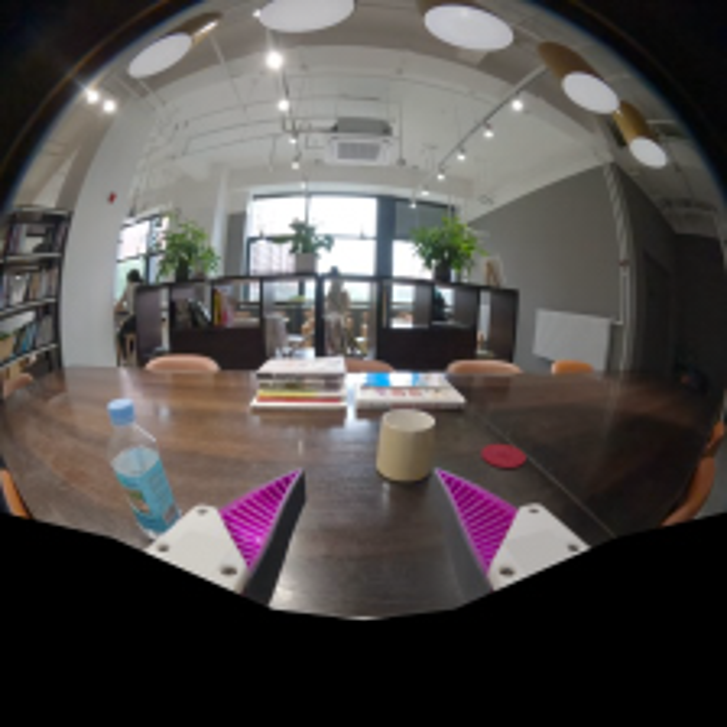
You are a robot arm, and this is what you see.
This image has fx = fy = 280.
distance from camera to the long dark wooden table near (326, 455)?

0.470 metres.

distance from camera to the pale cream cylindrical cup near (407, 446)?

0.387 metres.

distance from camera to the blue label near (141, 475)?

0.196 metres.

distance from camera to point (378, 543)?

0.275 metres.

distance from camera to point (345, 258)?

6.054 metres.

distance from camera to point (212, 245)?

4.971 metres.

